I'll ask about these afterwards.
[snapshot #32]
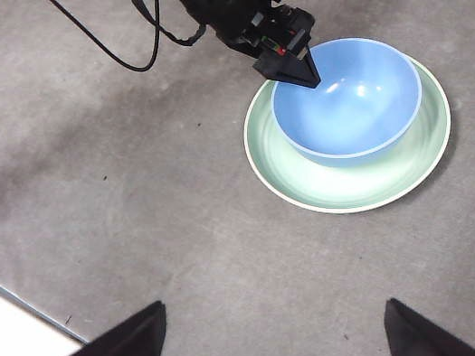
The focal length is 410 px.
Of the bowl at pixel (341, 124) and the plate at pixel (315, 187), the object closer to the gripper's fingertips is the plate.
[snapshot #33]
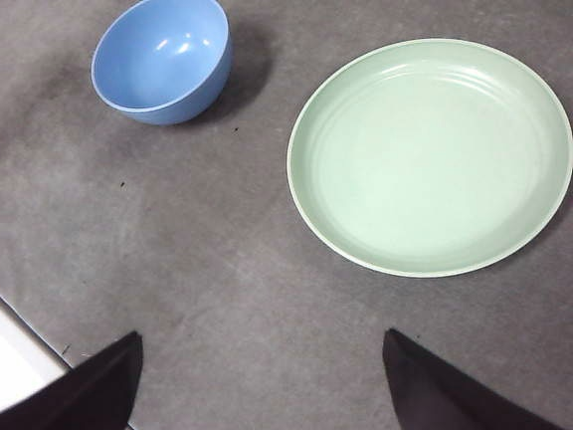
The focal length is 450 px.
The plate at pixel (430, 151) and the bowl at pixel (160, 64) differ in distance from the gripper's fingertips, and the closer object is the plate.
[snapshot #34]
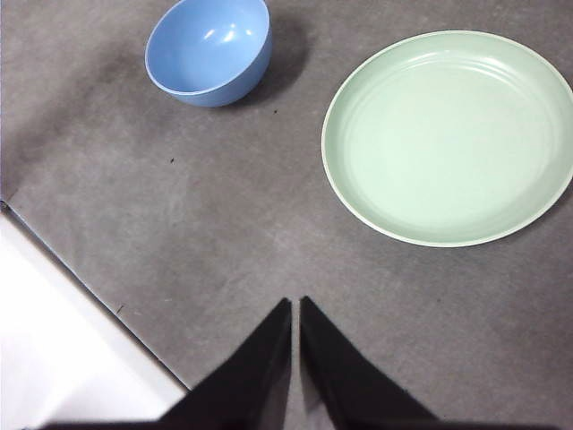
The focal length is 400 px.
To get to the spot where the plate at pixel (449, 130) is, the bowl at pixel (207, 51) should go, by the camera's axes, 9 inches to the right, 4 inches down and 4 inches back.
